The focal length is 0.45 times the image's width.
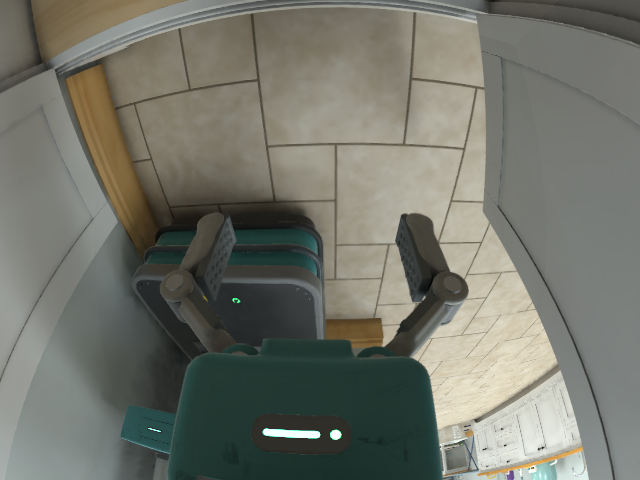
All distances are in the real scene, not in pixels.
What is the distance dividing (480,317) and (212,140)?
1318mm

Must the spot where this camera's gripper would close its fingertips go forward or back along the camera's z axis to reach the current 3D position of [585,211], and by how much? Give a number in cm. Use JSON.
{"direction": "forward", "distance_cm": 8.5}

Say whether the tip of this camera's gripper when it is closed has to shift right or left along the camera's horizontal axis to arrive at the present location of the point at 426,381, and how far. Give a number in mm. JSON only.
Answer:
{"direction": "right", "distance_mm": 25}

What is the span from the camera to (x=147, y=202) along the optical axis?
29.86 inches

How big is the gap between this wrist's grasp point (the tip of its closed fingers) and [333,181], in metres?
0.62

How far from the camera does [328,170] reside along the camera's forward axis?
27.67 inches

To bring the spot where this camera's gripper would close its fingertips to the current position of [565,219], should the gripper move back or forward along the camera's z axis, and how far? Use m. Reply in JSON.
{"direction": "forward", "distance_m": 0.125}

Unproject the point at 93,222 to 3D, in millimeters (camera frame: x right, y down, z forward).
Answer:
(-466, -36, 464)

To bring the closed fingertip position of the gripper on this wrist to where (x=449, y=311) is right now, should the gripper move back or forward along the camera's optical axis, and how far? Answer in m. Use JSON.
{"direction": "back", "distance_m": 0.034}

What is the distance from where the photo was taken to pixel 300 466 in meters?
0.04

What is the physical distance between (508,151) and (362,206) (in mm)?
458

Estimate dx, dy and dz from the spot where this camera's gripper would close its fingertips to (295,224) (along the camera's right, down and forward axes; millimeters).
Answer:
(-57, -31, 573)

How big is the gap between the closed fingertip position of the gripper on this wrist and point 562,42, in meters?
0.29

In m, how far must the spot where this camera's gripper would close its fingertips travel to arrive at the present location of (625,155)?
0.26

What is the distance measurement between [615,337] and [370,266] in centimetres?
78.9

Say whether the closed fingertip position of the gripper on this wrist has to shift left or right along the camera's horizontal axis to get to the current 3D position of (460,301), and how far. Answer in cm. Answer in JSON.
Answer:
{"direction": "right", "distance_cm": 4.7}

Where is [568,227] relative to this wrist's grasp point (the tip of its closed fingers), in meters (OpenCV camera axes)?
(0.285, -0.008, 0.121)

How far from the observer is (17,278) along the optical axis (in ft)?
0.88

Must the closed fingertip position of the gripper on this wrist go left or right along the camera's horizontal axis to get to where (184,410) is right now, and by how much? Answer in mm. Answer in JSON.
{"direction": "left", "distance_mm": 26}

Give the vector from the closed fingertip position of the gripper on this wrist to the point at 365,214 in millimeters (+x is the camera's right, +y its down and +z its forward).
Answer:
(129, -65, 675)
